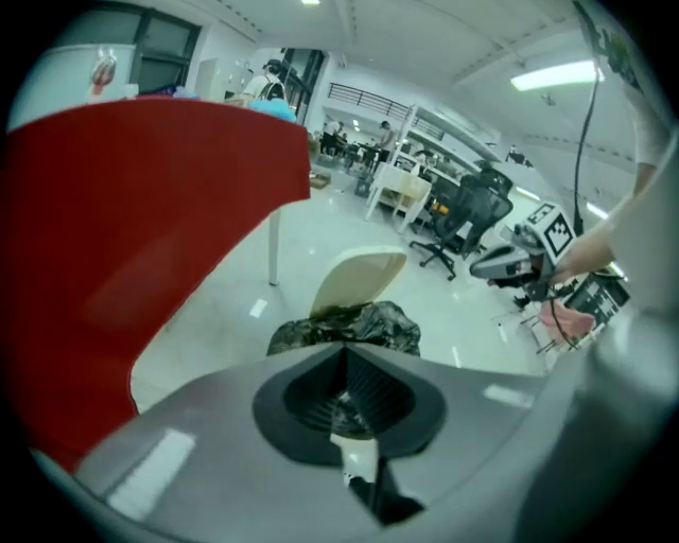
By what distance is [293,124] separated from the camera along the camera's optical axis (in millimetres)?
355

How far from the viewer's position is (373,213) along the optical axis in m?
2.464

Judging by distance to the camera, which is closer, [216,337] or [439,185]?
[216,337]

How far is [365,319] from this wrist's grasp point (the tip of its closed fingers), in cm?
24.7

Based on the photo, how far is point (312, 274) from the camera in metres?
1.063

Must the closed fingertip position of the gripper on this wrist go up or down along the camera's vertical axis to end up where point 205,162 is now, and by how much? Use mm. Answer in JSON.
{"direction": "up", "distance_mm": 209}

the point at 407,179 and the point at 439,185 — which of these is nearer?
the point at 407,179

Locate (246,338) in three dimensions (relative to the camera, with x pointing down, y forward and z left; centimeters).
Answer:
(33.1, 63.4, 43.1)

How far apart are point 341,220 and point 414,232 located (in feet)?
4.230

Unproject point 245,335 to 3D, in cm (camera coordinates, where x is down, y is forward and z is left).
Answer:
(31.9, 64.2, 44.0)

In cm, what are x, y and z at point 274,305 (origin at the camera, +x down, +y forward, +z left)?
(20.9, 80.2, 35.5)

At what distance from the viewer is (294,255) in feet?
3.760

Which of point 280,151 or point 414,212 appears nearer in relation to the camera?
point 280,151

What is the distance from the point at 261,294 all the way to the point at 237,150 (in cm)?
75.1

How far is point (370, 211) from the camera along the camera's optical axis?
1998 millimetres

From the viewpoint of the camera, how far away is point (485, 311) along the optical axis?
1.420 meters

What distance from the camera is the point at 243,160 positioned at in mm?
247

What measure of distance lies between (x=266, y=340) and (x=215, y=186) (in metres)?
0.668

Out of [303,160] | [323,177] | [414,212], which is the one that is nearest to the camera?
[303,160]

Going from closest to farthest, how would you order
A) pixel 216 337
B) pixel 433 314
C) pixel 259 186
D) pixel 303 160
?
pixel 259 186 < pixel 303 160 < pixel 216 337 < pixel 433 314

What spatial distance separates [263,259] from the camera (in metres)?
1.020

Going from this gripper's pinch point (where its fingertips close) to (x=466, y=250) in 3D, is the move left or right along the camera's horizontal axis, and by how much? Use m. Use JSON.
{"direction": "right", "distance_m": 1.229}

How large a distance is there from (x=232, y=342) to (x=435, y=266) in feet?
6.667

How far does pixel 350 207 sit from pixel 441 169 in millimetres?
1917

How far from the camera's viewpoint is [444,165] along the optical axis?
7.747ft

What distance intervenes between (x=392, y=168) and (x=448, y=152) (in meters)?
1.537

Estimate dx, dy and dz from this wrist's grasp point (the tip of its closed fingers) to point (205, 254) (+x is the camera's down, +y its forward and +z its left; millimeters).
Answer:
(-77, 134, 259)
